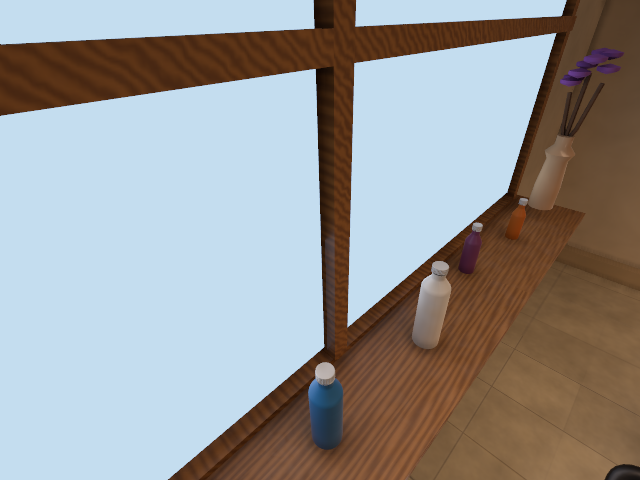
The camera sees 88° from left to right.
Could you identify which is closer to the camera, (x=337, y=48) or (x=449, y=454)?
(x=337, y=48)

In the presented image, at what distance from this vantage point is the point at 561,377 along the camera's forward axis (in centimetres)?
189.5

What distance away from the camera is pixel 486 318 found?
105.8 cm

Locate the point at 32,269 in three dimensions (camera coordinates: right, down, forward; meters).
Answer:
(-0.323, 0.033, 0.373)

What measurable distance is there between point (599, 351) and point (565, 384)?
400 millimetres

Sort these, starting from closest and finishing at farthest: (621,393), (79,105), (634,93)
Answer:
(79,105), (621,393), (634,93)

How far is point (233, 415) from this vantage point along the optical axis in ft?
2.456

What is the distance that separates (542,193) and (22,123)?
171.2 cm

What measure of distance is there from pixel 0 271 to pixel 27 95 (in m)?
0.192

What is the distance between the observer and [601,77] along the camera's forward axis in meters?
2.199

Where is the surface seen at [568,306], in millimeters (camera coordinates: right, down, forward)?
(1759, 471, 2352)

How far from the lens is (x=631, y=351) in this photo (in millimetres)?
2027

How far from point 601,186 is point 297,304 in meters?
2.748

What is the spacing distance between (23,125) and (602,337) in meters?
2.853

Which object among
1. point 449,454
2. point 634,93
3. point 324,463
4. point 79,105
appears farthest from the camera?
point 634,93

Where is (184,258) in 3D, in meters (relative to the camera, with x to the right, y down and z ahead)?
(-0.207, 0.028, 0.507)

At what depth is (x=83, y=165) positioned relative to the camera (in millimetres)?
371

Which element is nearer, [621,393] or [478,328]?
[478,328]

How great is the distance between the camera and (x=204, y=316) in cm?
57.9

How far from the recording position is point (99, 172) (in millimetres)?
384

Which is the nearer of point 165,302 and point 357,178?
point 165,302

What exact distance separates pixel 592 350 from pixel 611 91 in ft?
5.525

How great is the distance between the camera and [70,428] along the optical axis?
0.478 meters
